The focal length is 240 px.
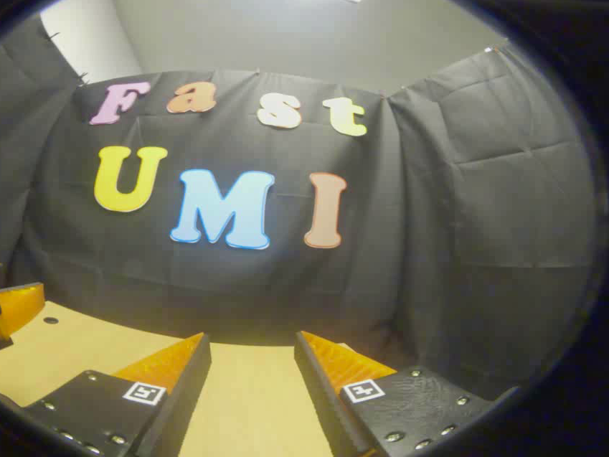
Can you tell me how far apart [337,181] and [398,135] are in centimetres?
41.7

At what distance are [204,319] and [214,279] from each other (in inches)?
6.49

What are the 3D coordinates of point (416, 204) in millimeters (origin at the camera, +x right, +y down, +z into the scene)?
(439, -103, 818)

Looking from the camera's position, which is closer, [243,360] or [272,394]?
[272,394]

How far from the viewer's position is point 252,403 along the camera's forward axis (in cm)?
30.2

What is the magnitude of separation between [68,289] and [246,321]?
2.490ft

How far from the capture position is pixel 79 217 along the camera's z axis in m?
0.554

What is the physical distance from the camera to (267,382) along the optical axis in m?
0.380

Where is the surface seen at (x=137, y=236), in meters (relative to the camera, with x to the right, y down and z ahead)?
(-0.546, 0.031, 0.618)

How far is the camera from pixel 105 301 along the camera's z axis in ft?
1.857

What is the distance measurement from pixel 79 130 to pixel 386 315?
1586 millimetres

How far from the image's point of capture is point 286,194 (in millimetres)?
751

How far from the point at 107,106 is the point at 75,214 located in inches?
22.53

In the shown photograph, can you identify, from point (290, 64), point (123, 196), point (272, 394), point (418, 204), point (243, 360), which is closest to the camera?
point (272, 394)

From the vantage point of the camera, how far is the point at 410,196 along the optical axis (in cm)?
83.2

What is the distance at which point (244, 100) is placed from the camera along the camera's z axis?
748 mm

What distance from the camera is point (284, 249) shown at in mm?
736

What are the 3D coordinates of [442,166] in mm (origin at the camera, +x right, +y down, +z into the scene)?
(550, -261, 755)

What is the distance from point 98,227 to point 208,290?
487 millimetres

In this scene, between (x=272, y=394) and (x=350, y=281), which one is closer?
(x=272, y=394)

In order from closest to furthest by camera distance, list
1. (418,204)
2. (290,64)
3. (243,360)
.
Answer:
(243,360)
(418,204)
(290,64)

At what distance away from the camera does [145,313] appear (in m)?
0.604

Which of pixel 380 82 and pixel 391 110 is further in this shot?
pixel 380 82
